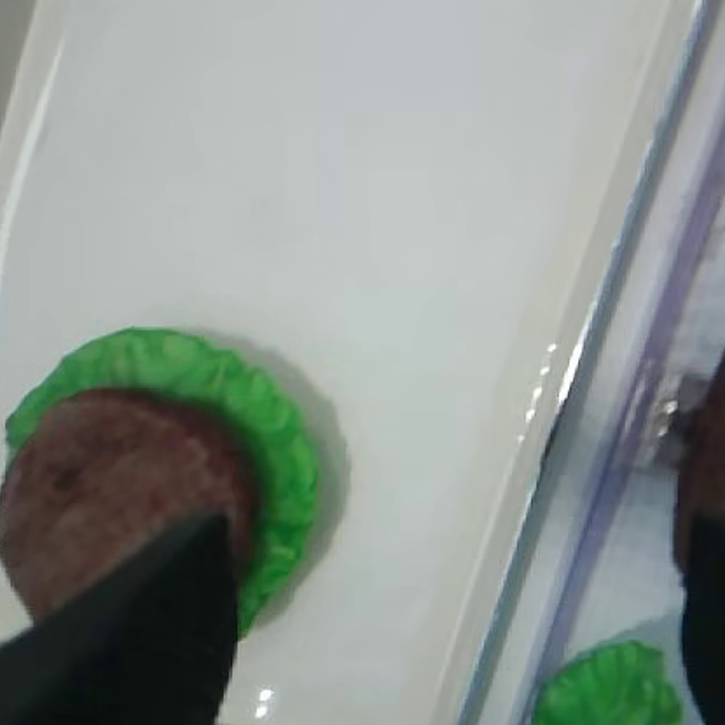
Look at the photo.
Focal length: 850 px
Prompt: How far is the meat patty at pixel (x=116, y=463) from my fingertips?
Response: 8.1 in.

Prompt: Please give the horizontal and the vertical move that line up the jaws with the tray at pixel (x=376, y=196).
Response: 1.2 in to the left; 0.7 in up.

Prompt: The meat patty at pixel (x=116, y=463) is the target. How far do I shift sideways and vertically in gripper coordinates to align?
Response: 4.6 in to the left; 2.4 in down.

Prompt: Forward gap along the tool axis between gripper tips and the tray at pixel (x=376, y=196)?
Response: 8.6 in.

